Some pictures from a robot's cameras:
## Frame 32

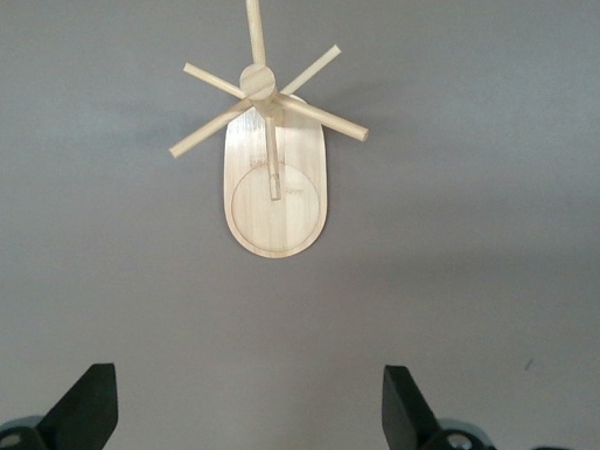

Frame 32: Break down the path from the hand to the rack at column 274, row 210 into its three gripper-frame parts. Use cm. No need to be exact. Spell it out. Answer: Right: one centimetre, then up: four centimetres, then forward: forty-five centimetres
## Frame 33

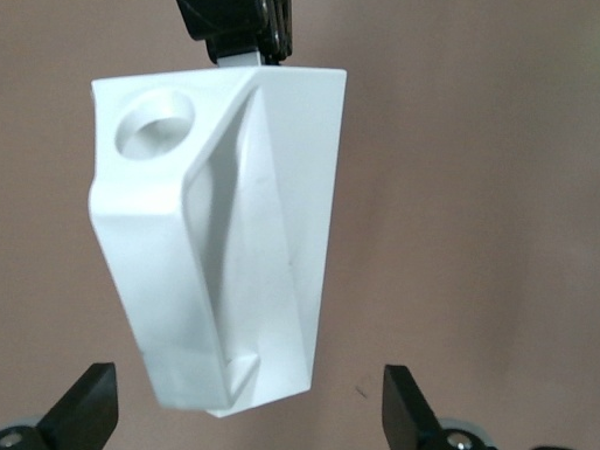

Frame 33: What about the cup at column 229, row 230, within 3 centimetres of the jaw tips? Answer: No
